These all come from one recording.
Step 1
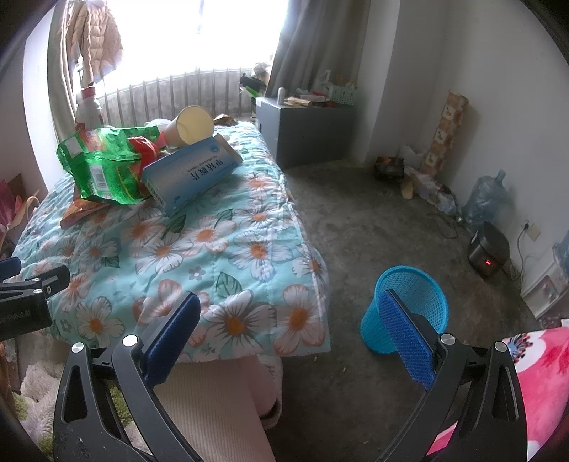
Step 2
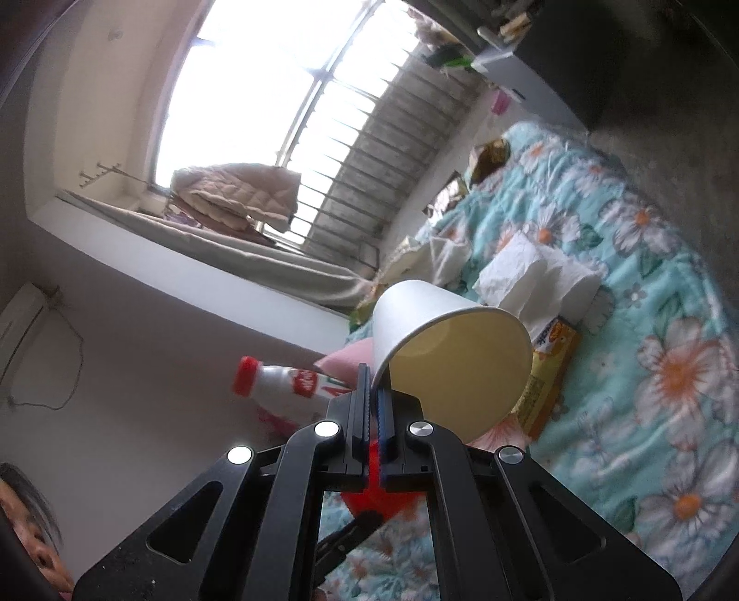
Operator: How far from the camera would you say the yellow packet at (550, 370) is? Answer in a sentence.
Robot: The z-distance from the camera to the yellow packet at (550, 370) is 160 millimetres.
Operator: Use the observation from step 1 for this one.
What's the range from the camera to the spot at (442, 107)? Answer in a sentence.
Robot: From the lens, the spot at (442, 107) is about 1215 millimetres away.
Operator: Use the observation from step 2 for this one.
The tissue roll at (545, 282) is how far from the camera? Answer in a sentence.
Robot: Seen from the camera, the tissue roll at (545, 282) lies at a depth of 174 millimetres.
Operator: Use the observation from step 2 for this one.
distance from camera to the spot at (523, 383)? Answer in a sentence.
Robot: The z-distance from the camera to the spot at (523, 383) is 135 millimetres.
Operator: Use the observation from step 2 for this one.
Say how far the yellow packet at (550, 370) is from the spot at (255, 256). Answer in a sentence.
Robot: The actual distance between the yellow packet at (550, 370) and the spot at (255, 256) is close to 1503 millimetres.
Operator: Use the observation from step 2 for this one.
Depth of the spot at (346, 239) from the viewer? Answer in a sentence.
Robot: Looking through the camera, the spot at (346, 239) is about 2550 millimetres away.
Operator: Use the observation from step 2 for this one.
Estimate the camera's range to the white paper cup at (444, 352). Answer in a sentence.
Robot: From the lens, the white paper cup at (444, 352) is about 170 millimetres away.
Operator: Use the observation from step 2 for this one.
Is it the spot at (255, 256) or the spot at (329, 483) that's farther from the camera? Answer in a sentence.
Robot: Ranking the spot at (255, 256) and the spot at (329, 483) by depth, the farther comes out as the spot at (255, 256).
